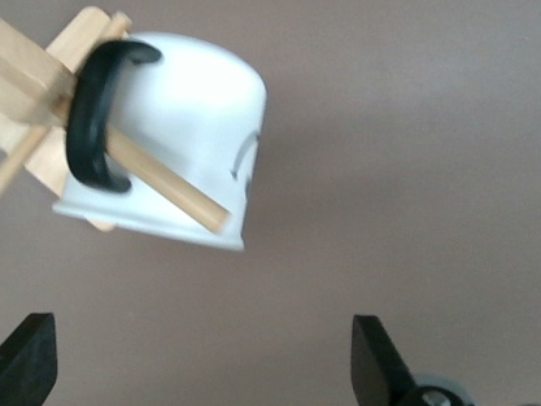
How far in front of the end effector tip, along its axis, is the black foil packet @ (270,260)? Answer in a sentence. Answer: There isn't a black foil packet in this view.
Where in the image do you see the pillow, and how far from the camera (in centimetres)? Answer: I don't see a pillow.
